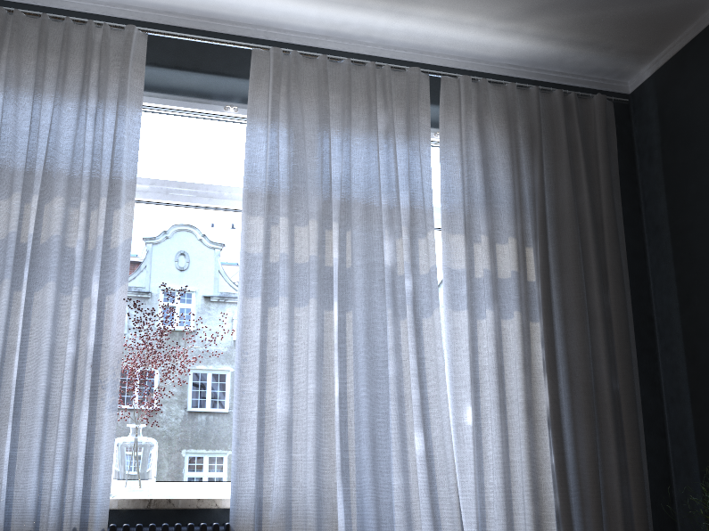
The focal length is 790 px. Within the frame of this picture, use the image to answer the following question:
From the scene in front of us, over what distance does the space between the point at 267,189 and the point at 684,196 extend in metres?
1.98

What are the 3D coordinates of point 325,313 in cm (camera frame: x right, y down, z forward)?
(-12, 20, 323)

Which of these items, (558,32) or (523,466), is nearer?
(523,466)

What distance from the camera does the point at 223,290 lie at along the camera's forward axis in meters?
3.60

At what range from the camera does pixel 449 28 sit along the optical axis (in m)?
3.81

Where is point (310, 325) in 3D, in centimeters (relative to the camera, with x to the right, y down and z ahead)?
(-18, 25, 325)

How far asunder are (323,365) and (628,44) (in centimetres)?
224

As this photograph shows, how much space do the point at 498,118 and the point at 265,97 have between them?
1.12 metres

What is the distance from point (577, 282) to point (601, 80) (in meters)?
1.28

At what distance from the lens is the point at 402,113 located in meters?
3.68

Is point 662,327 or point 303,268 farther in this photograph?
point 662,327

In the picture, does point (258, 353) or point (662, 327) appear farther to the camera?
point (662, 327)

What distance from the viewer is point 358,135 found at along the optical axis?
358 cm

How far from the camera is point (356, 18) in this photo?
3730mm

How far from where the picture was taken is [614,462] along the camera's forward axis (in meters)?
3.34

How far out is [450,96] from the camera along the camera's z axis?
12.3ft

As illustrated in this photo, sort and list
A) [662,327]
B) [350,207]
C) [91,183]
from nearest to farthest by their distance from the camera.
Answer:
[91,183] → [350,207] → [662,327]

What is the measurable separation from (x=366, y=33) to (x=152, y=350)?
1.81m

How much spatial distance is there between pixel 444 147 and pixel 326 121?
0.57 metres

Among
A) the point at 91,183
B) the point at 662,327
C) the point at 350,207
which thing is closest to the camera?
the point at 91,183

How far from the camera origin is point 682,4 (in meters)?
3.63

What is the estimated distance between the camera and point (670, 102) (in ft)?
12.8

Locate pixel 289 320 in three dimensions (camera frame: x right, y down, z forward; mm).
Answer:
(-264, 224, 3219)
